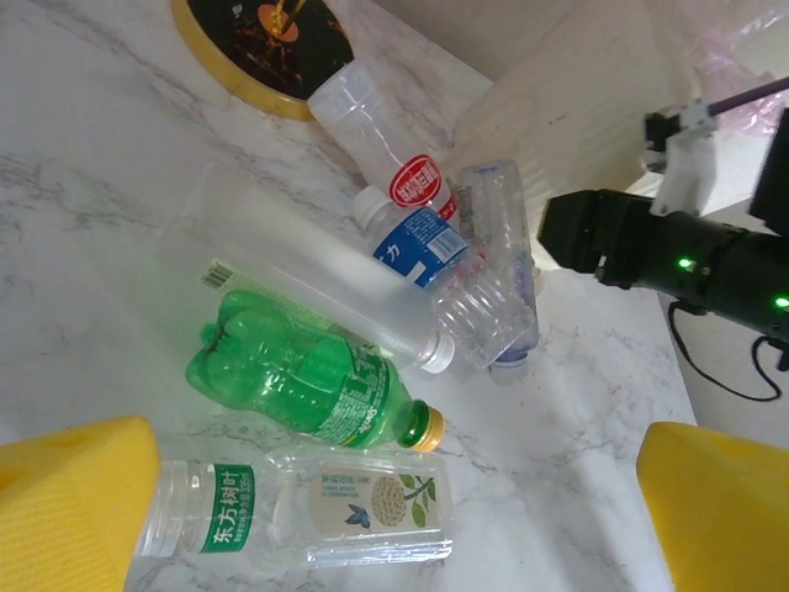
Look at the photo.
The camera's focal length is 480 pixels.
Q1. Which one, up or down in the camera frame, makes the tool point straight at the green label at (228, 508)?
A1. Down.

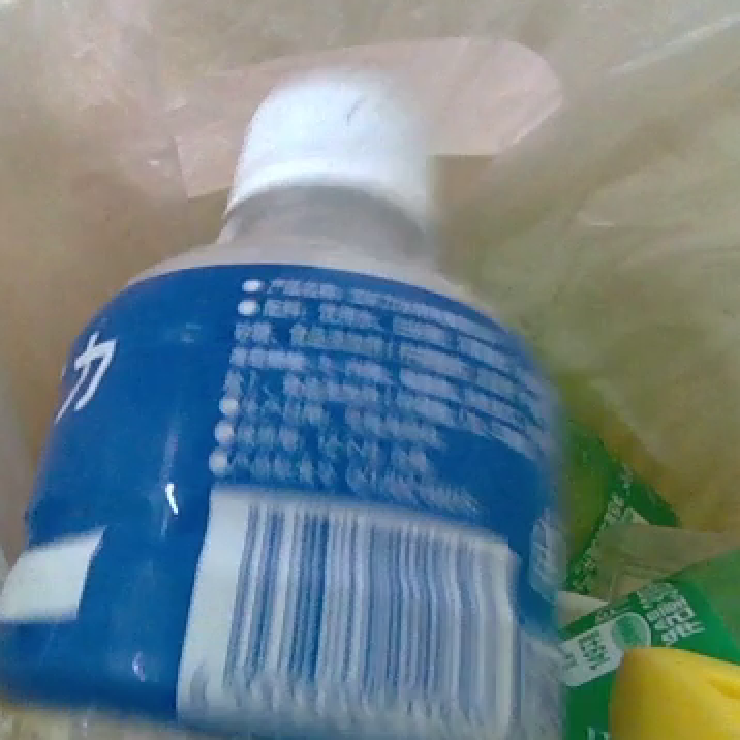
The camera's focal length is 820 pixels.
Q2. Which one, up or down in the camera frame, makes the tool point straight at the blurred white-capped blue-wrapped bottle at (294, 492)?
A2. Up.

